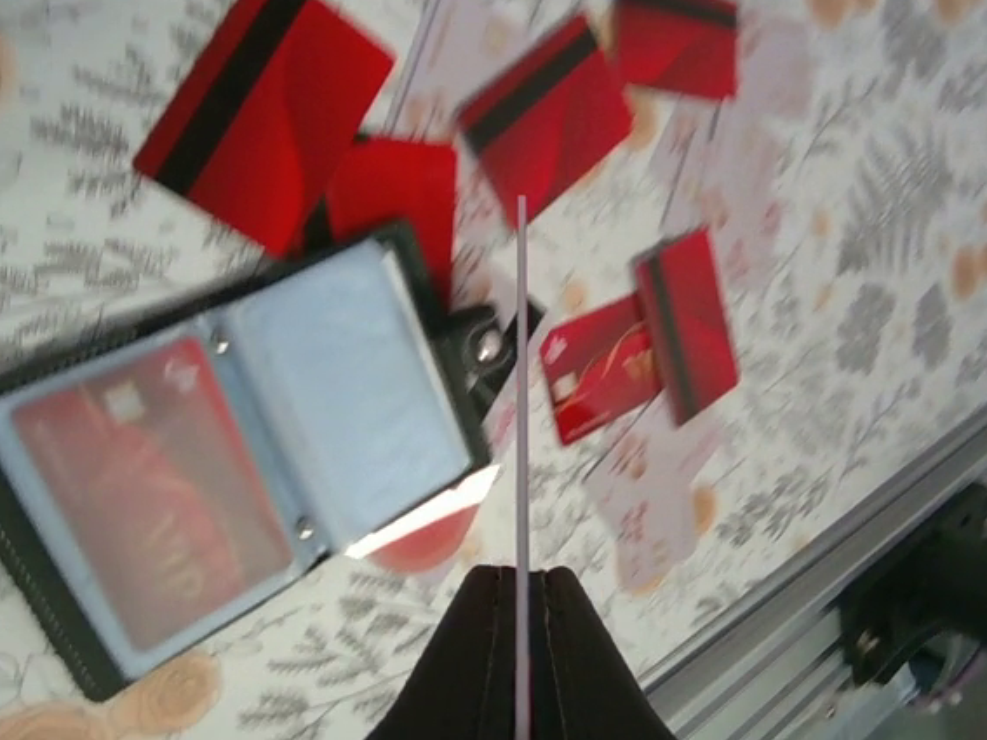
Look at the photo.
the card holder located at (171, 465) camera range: 9.1 inches
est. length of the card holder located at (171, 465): 6.7 inches
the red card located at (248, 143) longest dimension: 3.2 inches
